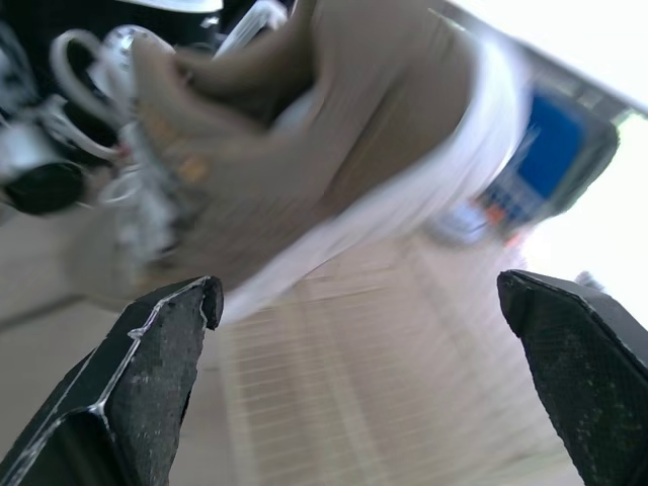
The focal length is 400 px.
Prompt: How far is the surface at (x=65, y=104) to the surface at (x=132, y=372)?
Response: I get 15.9 inches.

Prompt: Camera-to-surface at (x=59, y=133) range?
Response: About 14.7 inches.

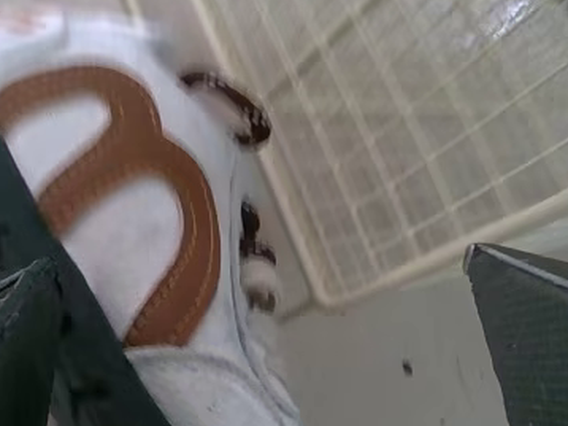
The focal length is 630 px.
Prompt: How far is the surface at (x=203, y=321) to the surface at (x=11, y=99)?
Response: I get 2.6 inches.

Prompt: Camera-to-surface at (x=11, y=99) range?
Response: About 5.4 inches.

